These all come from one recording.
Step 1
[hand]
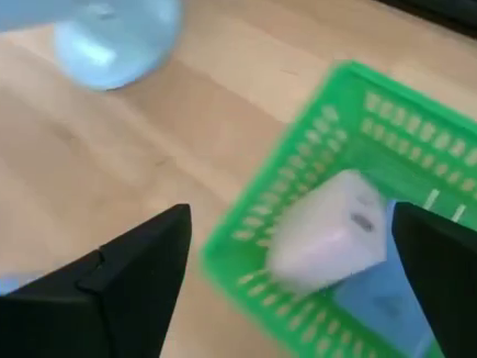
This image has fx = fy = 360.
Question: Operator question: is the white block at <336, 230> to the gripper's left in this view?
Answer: no

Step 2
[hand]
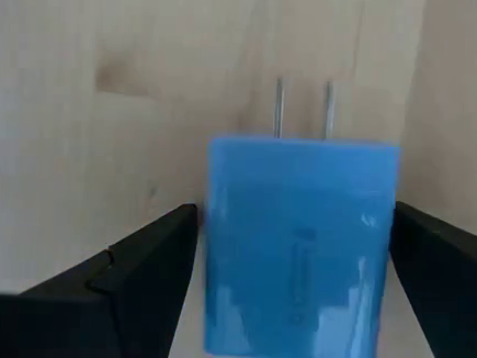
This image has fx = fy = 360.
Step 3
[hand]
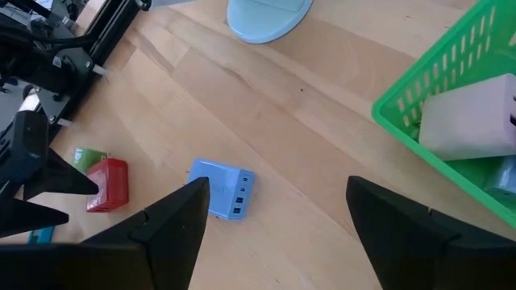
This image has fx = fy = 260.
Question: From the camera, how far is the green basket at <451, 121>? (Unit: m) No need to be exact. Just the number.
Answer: 0.15

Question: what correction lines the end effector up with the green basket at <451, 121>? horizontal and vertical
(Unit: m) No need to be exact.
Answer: right 0.10; up 0.02

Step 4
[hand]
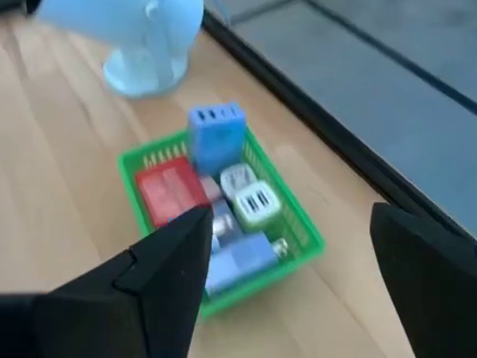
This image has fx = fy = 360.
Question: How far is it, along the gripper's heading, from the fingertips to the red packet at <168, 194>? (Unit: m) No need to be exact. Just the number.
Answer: 0.15

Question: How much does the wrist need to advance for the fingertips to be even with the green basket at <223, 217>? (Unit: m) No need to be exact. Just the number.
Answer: 0.14

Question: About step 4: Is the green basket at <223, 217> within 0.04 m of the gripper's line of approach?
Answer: no

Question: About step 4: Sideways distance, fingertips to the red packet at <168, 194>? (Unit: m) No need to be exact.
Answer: left 0.08

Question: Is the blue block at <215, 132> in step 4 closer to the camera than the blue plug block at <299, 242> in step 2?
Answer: no

